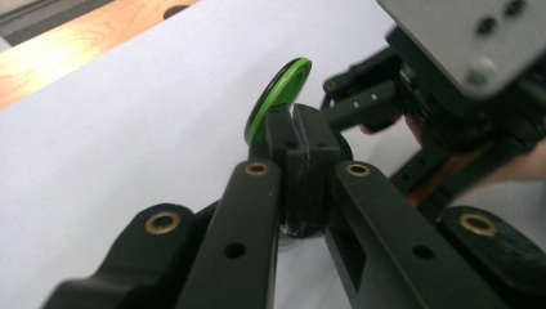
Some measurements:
depth of point (107, 192) -> Roughly 20.9 centimetres from the viewpoint.
What's the spatial distance between point (107, 192) and point (496, 125)? -> Best guess: 23.9 centimetres.
Point (238, 260) from point (274, 50), distance? -> Straight line: 29.3 centimetres.
What depth would a depth sensor at the camera report for point (238, 260)? -> Around 5.2 centimetres.
In this picture, how far from the camera is point (52, 246)? -> Estimated at 18.6 centimetres.
